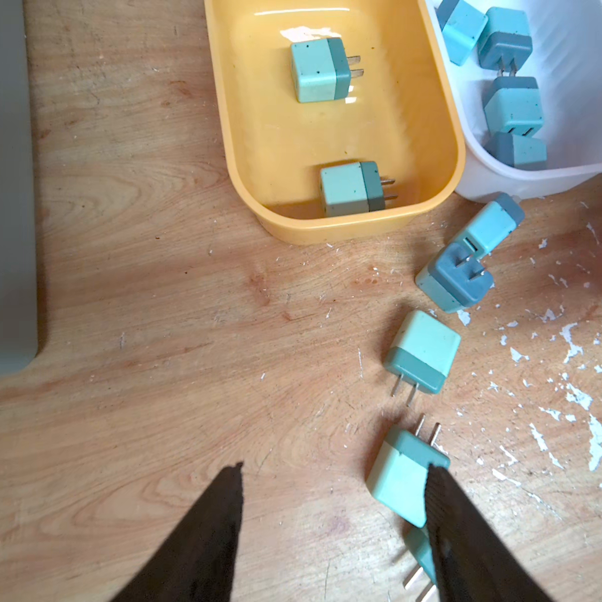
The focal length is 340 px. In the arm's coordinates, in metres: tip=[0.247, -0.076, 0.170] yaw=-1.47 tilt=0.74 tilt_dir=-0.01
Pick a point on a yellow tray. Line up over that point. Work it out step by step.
Yellow tray: pixel (392, 124)
Going straight down, the gripper lands at: (306, 425)
Gap right in the image ~ 0.073 m
Gap up in the image ~ 0.242 m
Image right, in the arm's axes = (cos(yaw), sin(yaw)) = (cos(-1.47), sin(-1.47)) = (0.101, -0.995)
Image up, in the arm's axes = (-sin(yaw), cos(yaw)) = (0.995, 0.101)
Move = gap right * image right + gap up * image up = 0.073 * (0.101, -0.995) + 0.242 * (0.995, 0.101) = (0.248, -0.048) m
New position = tip + move = (0.247, -0.076) + (0.248, -0.048) = (0.495, -0.124) m
Distance to move = sqrt(0.248**2 + (-0.048)**2) = 0.253 m
Already lined up (within 0.02 m)? 0.253 >= 0.02, so no
